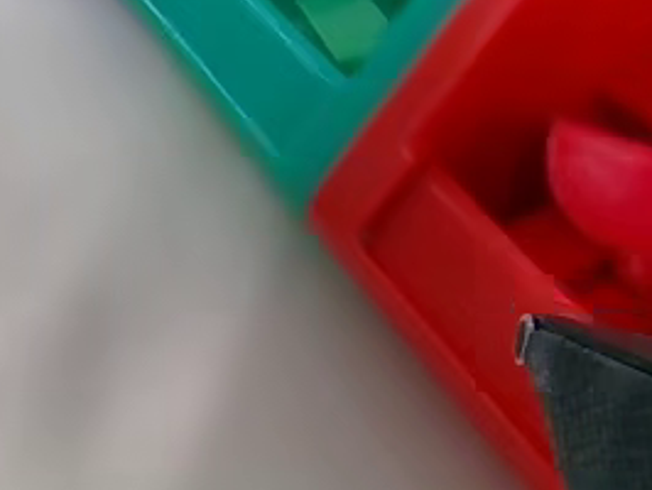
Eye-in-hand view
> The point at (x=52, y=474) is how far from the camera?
That's 7.7 inches.
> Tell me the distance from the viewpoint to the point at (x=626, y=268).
Its depth is about 8.0 inches.
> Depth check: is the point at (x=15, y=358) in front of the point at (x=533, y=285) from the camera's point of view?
No
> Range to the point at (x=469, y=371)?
7.4 inches.
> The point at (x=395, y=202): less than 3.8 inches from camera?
No
